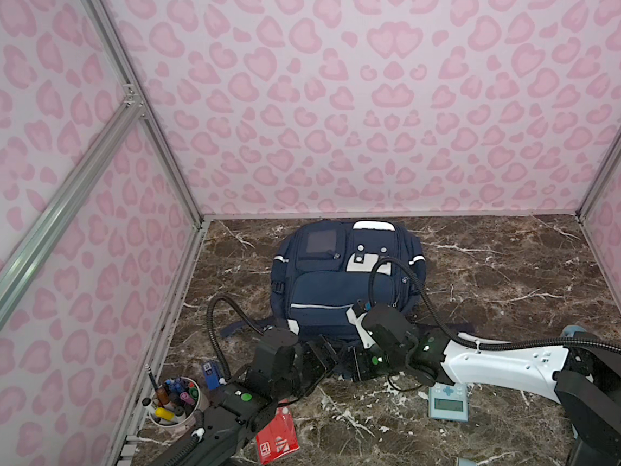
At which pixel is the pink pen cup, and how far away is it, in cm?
(170, 397), 74.4 cm
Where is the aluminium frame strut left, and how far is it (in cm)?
(26, 252), 63.9 cm
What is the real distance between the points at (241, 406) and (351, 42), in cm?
76.7
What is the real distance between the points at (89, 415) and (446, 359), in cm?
73.0
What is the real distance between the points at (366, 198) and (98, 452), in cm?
88.3
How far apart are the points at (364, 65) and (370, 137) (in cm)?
19.0
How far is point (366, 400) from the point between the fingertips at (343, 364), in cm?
10.8
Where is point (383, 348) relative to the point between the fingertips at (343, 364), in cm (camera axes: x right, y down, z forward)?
7.8, -7.0, -15.2
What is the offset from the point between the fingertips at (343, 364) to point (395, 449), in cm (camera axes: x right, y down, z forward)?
10.6, 16.4, -2.7
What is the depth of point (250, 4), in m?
0.83
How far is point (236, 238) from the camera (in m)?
1.18
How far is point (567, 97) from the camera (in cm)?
98.8
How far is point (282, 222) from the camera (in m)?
1.22
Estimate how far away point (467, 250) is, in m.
1.15
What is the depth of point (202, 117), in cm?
102.3
